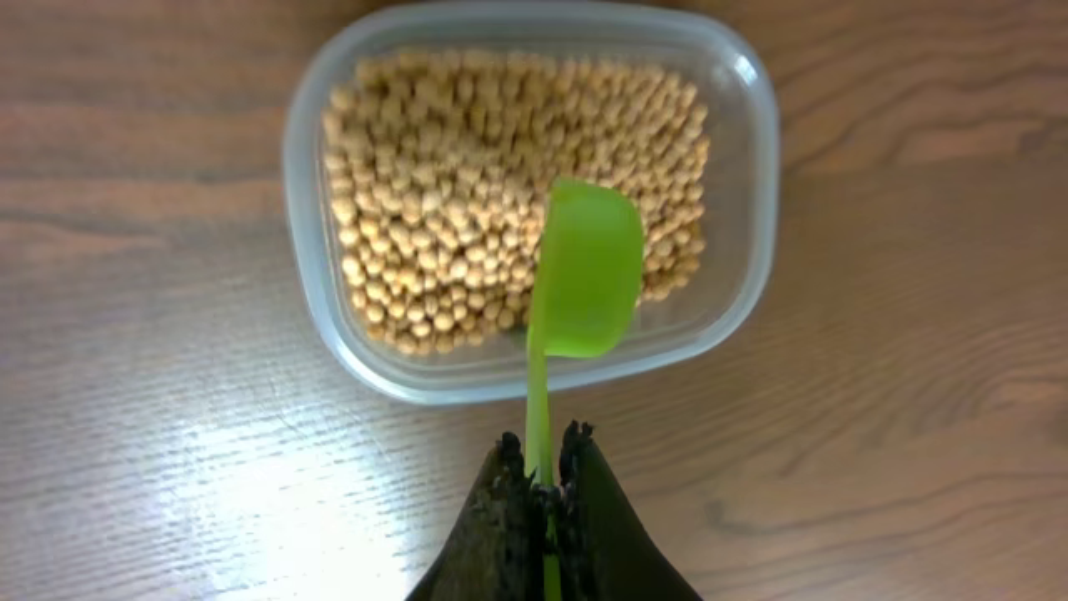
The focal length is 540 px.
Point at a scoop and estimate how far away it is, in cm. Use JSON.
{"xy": [588, 281], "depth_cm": 12.0}
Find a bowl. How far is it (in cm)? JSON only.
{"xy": [680, 40], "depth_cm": 17.7}
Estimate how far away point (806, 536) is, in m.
0.344
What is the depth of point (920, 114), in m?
0.308
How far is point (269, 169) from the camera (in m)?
0.206
